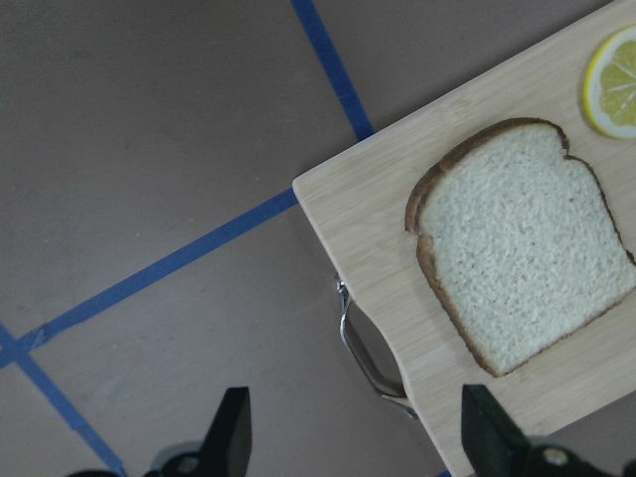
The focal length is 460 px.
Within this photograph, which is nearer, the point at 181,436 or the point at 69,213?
the point at 69,213

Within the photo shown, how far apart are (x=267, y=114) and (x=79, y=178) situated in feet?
0.343

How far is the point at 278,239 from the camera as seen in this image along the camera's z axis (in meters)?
0.266

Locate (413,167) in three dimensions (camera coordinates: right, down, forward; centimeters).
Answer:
(5.0, -3.8, 24.7)

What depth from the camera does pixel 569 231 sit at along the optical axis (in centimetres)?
25.5

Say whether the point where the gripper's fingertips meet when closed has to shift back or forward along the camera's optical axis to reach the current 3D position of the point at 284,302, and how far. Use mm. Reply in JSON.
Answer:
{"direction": "forward", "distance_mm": 118}

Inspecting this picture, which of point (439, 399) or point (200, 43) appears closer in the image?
point (200, 43)

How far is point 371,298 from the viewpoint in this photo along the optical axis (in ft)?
0.876

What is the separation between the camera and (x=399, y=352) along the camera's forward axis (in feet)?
0.922

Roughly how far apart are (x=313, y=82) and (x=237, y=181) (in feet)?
0.217

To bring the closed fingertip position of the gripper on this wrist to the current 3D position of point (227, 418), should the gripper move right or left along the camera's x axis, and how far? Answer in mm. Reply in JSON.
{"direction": "left", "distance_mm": 38}

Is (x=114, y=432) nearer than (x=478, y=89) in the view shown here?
No

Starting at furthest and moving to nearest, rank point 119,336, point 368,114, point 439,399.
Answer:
point 439,399
point 119,336
point 368,114

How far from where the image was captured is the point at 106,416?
0.288m

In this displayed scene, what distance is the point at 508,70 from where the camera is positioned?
0.237m

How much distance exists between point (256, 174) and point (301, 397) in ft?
0.487

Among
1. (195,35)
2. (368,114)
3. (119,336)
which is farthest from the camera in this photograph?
(119,336)

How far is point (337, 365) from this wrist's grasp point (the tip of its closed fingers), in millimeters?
138

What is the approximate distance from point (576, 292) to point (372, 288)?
119 mm

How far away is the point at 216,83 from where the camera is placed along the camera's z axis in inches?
9.31

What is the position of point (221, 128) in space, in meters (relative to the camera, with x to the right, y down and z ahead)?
(-0.052, -0.058, 0.243)

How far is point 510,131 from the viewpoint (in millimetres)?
233

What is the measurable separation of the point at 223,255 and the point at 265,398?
0.332ft

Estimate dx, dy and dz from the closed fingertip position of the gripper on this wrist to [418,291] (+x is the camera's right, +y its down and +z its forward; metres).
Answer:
(0.046, -0.027, 0.110)

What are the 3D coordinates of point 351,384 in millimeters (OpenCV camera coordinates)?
(20, 95, 302)

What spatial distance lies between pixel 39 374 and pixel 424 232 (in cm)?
24.0

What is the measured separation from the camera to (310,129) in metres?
0.249
